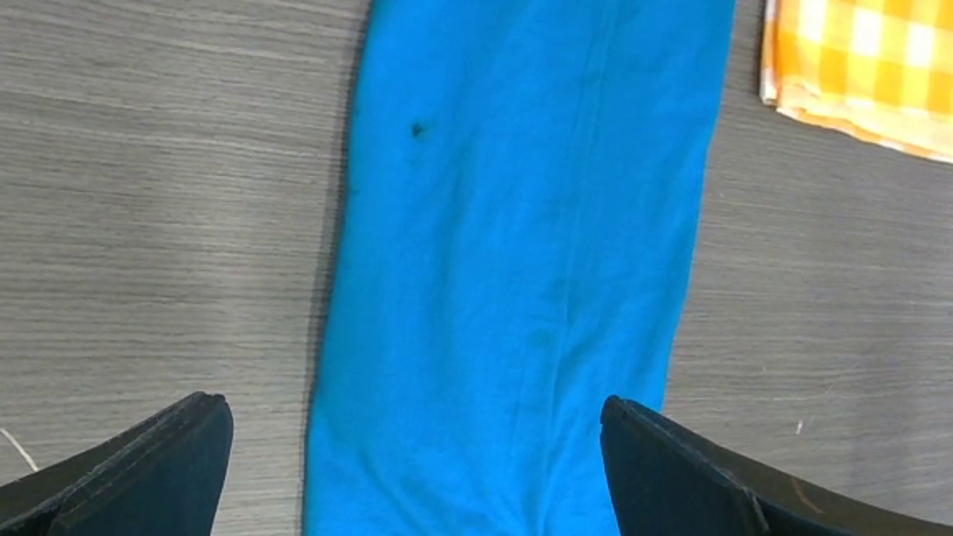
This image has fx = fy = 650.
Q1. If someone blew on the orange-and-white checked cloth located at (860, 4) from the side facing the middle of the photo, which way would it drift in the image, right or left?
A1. Right.

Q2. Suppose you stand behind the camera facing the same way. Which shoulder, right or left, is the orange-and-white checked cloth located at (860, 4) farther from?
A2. Left.

